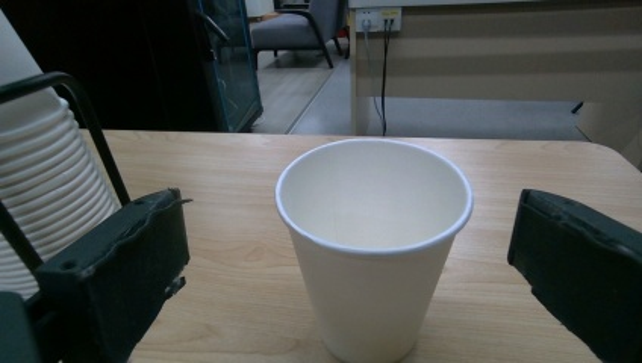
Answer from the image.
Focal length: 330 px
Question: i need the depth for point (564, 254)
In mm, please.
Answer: It's 71 mm away.

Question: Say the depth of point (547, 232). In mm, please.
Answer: I'd say 75 mm.

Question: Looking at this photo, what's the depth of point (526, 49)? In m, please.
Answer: Maybe 1.183 m.

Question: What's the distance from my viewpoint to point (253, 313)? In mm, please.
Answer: Point (253, 313) sits about 186 mm away.

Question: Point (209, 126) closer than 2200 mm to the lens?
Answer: yes

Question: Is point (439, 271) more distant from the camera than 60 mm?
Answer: yes

